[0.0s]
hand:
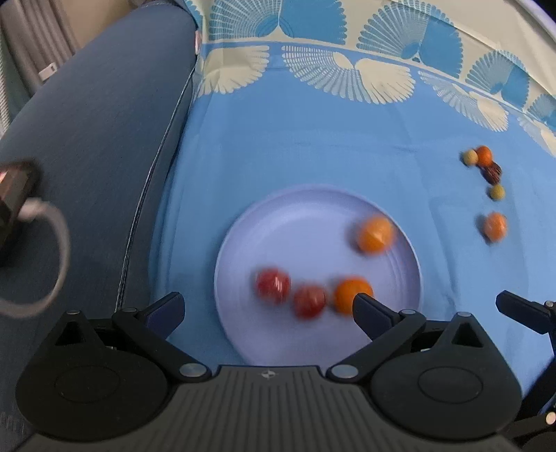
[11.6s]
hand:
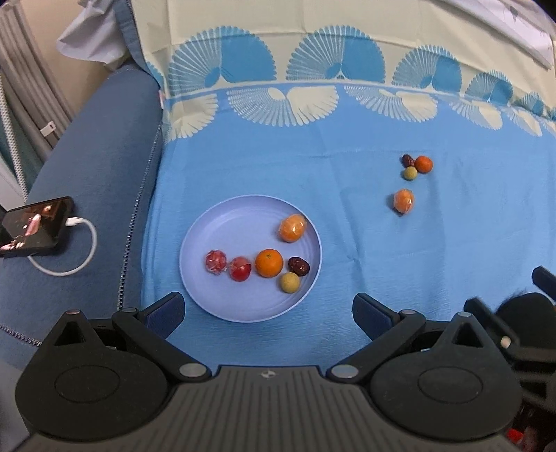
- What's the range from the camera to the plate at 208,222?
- 39.7 centimeters
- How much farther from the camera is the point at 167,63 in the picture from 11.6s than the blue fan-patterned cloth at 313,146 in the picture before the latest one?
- 15.4 centimeters
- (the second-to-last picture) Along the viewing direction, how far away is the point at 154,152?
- 27.4 centimeters
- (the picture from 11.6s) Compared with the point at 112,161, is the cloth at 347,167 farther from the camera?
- Yes
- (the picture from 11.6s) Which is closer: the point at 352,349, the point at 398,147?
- The point at 352,349
